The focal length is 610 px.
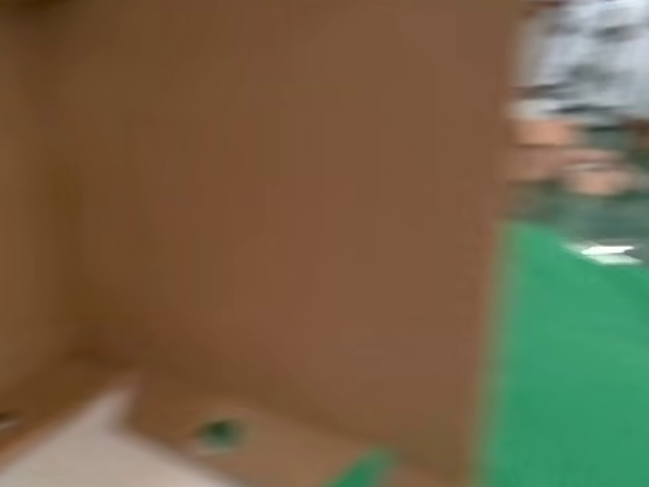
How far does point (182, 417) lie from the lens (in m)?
0.357

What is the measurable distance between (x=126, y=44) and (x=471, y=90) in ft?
0.636

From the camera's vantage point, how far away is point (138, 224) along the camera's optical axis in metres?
0.370

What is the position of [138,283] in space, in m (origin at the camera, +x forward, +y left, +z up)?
(0.382, 0.120, -0.025)

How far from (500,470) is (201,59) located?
0.921 feet

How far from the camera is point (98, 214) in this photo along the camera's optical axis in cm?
38.1

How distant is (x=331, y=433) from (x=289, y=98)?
188 millimetres

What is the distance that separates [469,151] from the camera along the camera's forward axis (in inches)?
10.91

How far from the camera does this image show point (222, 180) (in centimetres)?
33.8

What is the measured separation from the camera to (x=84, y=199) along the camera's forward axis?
1.257 ft

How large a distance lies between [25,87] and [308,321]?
221mm

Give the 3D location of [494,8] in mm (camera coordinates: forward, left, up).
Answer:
(260, -68, 95)

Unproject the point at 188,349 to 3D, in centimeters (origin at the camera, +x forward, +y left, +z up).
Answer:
(37.9, 8.7, -6.8)

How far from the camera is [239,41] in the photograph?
1.030ft

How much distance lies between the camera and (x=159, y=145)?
350 millimetres

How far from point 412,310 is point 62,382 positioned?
23.5 centimetres

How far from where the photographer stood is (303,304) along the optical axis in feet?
1.095

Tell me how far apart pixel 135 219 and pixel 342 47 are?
0.166 m
